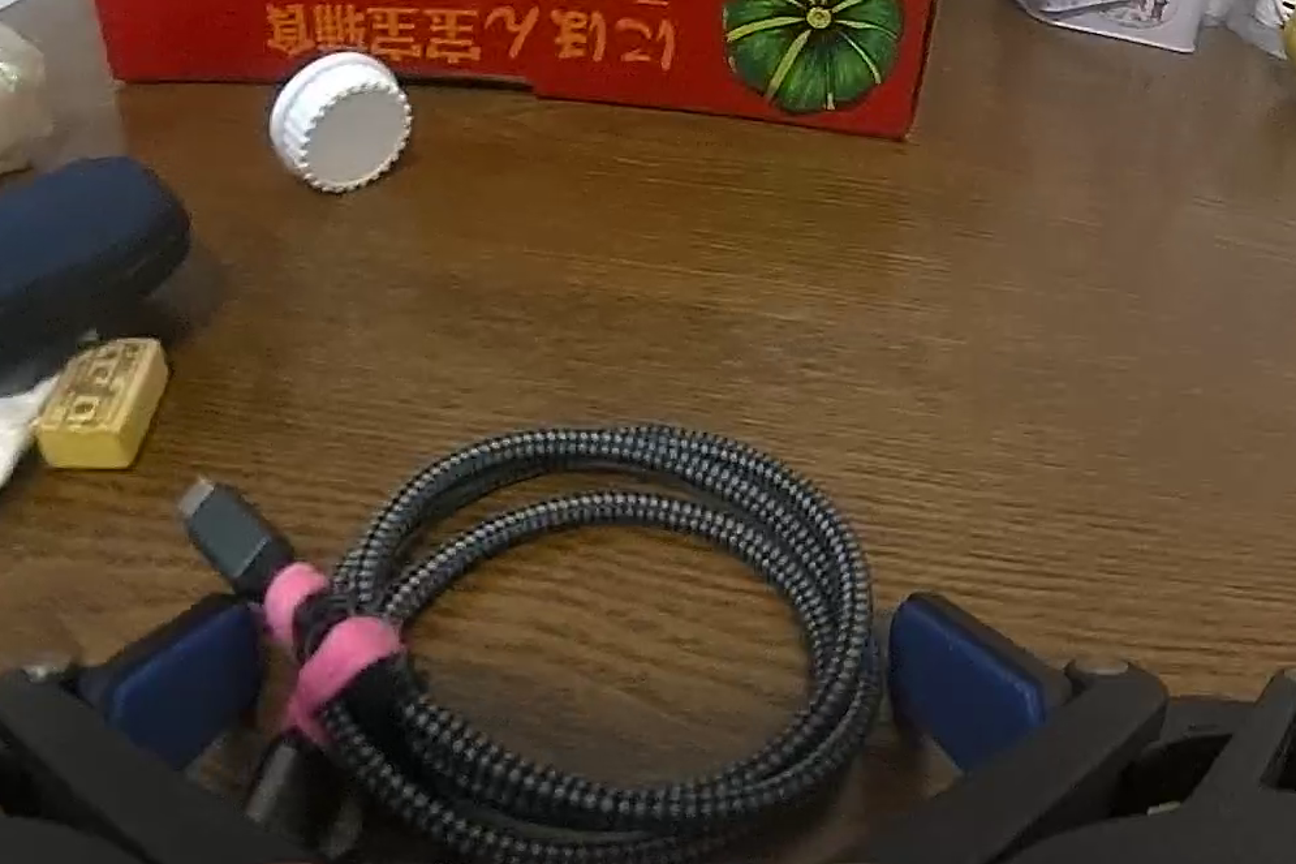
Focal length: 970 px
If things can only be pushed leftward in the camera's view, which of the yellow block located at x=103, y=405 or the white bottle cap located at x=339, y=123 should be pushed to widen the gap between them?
The yellow block.
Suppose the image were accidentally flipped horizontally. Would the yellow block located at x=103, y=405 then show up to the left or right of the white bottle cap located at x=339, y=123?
Right.
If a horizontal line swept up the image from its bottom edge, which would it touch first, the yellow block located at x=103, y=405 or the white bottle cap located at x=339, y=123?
The yellow block.
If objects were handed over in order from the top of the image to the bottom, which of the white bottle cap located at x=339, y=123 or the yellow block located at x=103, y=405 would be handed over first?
The white bottle cap.
